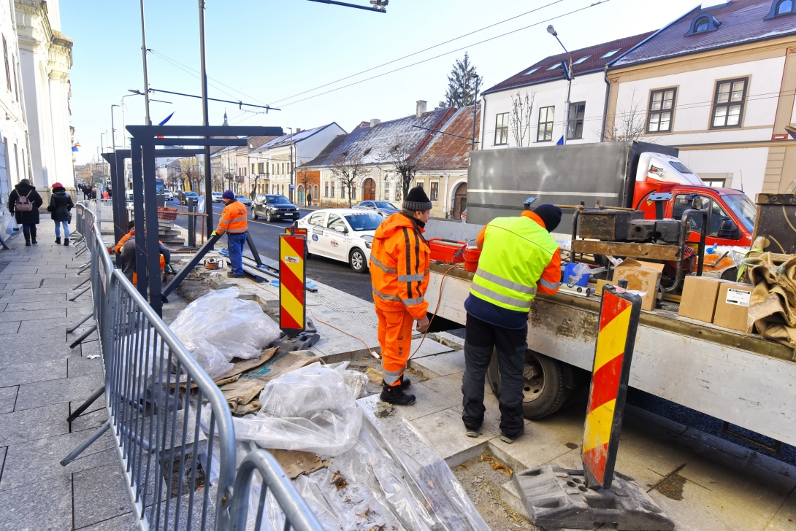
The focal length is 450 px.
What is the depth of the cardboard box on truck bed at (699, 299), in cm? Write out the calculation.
Edge pixels: (703, 276), (694, 319)
Physical size ≈ 27.2 cm
Apparent size = √((703 - 694)² + (319 - 276)²) = 44 px
Depth = focal length · physical size / apparent size = 450 · 27.2 / 44 = 278.2 cm
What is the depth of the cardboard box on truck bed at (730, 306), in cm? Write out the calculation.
Edge pixels: (738, 282), (729, 328)
Physical size ≈ 27.5 cm
Apparent size = √((738 - 729)² + (328 - 282)²) = 47 px
Depth = focal length · physical size / apparent size = 450 · 27.5 / 47 = 263.3 cm
